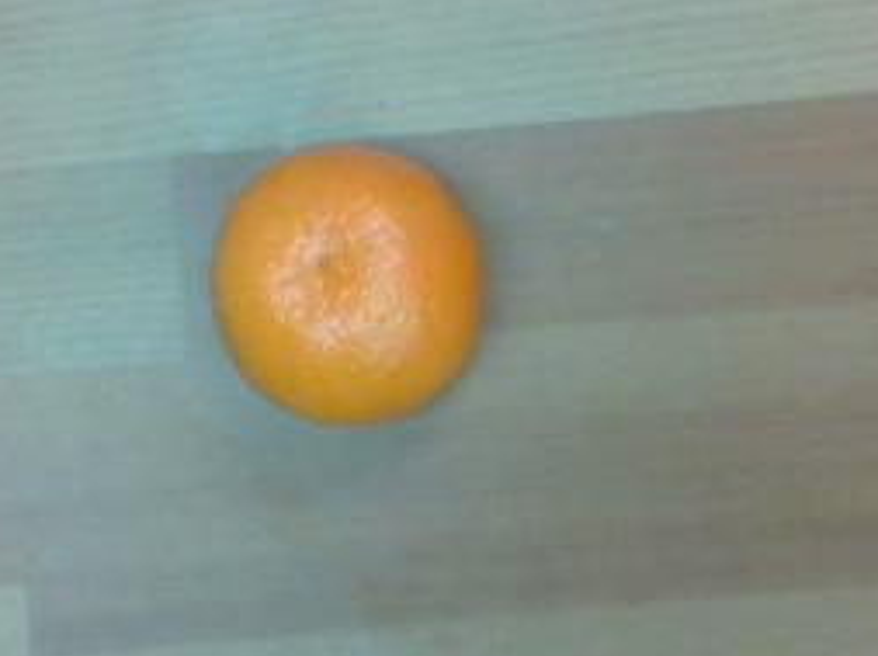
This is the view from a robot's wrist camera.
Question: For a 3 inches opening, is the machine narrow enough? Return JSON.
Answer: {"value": null}

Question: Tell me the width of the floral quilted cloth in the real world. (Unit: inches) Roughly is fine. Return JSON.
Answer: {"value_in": null}

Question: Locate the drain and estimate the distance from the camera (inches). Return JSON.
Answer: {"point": null, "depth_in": null}

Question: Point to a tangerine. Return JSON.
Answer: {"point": [341, 282]}

